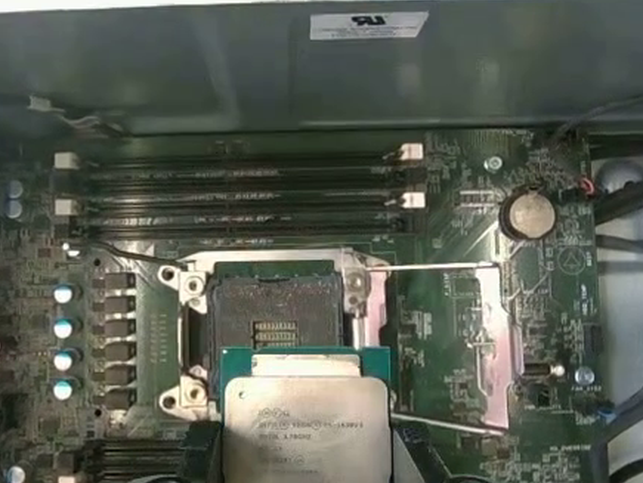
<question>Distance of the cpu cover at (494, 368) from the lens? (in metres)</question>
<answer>0.26</answer>
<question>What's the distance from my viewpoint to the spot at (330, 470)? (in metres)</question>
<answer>0.15</answer>
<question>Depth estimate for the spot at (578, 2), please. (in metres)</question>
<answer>0.12</answer>
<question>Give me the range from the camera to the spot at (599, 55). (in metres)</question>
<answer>0.19</answer>
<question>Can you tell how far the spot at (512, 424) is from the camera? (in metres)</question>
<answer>0.26</answer>
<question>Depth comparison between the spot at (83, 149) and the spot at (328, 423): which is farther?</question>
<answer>spot at (83, 149)</answer>
